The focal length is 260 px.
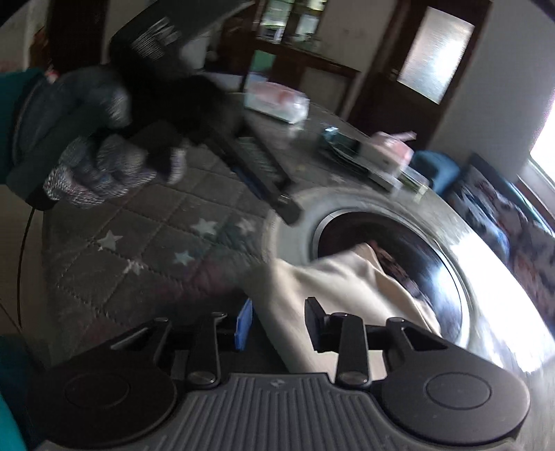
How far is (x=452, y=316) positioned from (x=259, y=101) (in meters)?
0.528

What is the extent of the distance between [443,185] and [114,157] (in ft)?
5.482

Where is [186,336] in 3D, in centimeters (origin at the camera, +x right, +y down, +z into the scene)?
(-3.3, 3.4, 8.5)

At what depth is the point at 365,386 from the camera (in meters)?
0.052

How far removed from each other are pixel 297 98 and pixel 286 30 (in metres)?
3.238

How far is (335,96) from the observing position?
2.332 metres

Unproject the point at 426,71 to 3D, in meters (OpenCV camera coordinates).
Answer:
(1.449, -1.648, 1.780)

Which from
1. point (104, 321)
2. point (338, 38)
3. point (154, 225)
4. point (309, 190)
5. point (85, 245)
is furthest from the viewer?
point (338, 38)

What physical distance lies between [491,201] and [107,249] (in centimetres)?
198.1

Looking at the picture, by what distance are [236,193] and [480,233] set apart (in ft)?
5.241

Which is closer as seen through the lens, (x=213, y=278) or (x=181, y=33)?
(x=181, y=33)

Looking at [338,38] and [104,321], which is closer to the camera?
[104,321]

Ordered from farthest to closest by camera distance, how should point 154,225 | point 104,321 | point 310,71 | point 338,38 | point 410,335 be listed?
point 310,71
point 338,38
point 154,225
point 104,321
point 410,335

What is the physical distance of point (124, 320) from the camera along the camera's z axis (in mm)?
158

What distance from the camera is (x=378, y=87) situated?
6.963ft

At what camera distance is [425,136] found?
1865 millimetres

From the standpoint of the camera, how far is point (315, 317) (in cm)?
10.6

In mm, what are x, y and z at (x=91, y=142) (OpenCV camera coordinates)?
(-94, -50, 98)

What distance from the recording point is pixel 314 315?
0.110m

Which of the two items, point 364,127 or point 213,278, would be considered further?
point 364,127

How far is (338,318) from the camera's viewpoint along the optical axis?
0.321 ft

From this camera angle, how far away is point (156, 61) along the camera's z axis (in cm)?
8.8

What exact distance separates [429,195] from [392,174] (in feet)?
0.417
